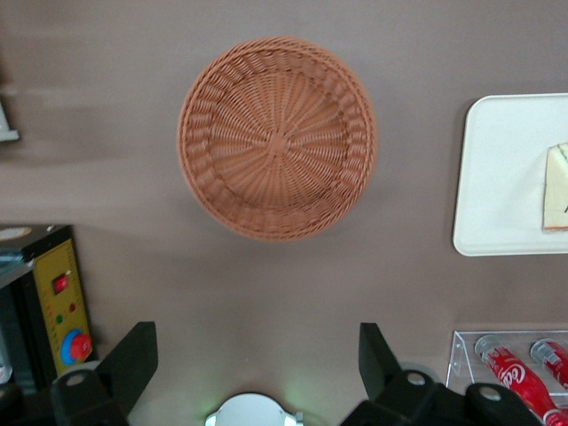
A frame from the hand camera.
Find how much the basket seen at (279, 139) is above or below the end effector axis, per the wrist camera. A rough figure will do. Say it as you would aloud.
up by eleven centimetres
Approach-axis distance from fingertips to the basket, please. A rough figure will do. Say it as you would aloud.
forty centimetres
